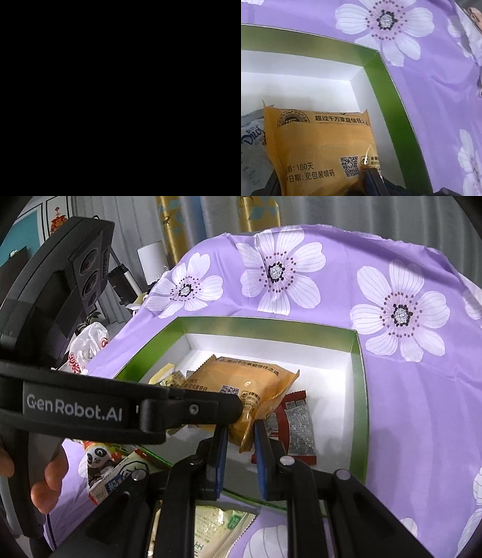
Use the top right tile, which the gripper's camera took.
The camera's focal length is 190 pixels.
[request] Pick the farther one: the surface at column 366, row 144 or the surface at column 288, row 64.
[reply] the surface at column 288, row 64
[request] how much further is the surface at column 255, row 94 than the orange snack packet @ column 322, row 146 from the cam
[reply] 8.0 centimetres
[request] How much greater is the camera distance to the surface at column 465, row 114 than to the surface at column 313, row 134?
[reply] 45.3 centimetres
